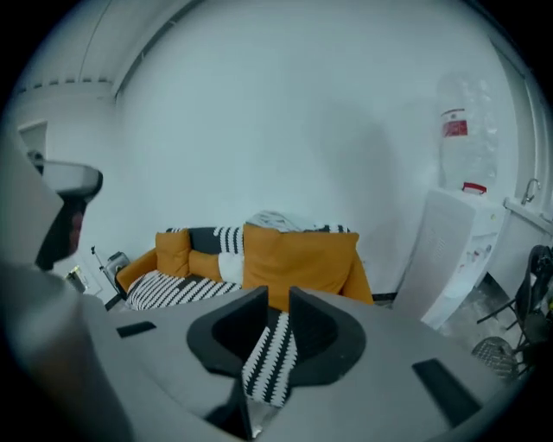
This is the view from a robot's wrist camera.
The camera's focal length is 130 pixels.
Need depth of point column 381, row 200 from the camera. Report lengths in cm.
51.3 centimeters.
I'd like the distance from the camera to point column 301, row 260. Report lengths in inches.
19.4 inches.
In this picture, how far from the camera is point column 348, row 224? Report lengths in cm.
60.7 centimeters.
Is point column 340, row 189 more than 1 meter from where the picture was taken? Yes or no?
No.
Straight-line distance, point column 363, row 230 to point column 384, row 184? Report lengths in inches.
9.6 inches.
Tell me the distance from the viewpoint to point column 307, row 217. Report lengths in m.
0.658 meters.
